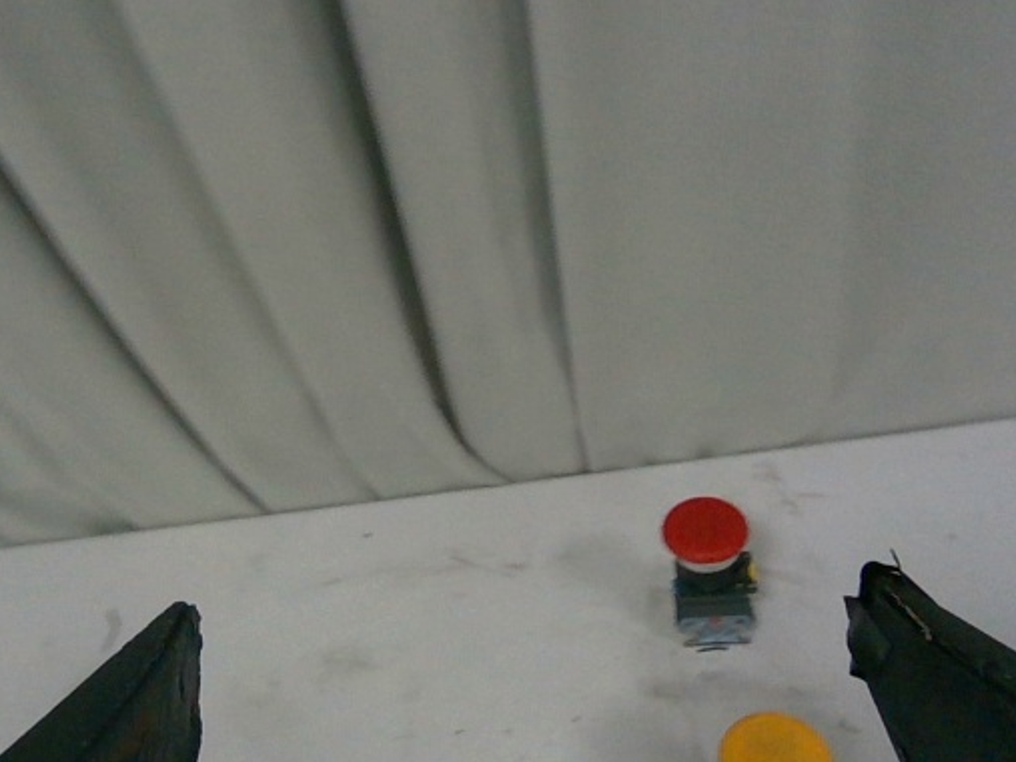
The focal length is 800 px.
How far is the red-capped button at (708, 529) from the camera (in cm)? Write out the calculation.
Real span ~ 3.7 cm
Endpoints: (663, 538), (746, 522)
Span in the image = sqrt((746 - 663)**2 + (538 - 522)**2) = 85 px
Depth = focal length * real span / span in the image = 800 * 3.7 / 85 = 34.8 cm
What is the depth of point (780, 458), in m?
0.469
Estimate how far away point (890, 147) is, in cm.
32.4
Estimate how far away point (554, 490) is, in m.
0.504
